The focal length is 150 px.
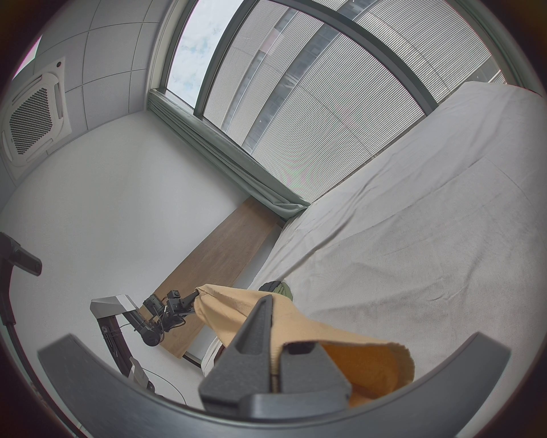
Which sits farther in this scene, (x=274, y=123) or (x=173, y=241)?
(x=274, y=123)

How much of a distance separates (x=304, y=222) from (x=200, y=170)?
46.34 inches

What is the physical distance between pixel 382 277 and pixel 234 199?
1.405m

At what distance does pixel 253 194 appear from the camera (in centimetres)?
143.4

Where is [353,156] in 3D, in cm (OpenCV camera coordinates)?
(61.8, -48.1, 100.3)

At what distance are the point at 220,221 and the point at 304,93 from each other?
1253 mm

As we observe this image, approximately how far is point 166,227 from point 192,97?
1.578 metres

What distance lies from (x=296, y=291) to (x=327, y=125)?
44.14 inches

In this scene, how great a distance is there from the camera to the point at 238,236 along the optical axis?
124.9 cm

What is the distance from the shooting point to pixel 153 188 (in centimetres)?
107.1

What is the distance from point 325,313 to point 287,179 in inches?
46.82

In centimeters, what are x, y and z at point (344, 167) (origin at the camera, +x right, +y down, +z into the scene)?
(56.7, -41.3, 107.9)

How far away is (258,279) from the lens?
970mm

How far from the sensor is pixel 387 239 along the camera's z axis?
362 millimetres

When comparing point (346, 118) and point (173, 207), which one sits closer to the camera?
point (346, 118)

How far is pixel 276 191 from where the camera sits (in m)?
1.384

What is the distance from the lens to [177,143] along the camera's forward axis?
4.639 feet

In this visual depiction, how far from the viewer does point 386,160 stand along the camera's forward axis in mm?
677

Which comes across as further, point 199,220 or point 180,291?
point 199,220

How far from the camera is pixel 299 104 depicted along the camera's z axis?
37.63 inches

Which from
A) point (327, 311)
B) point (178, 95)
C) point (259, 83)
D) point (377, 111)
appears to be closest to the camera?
point (327, 311)

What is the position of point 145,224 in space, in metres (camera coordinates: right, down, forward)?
(-0.991, 0.041, 0.918)

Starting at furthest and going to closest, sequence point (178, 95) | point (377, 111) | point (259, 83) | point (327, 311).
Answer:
point (178, 95), point (259, 83), point (377, 111), point (327, 311)
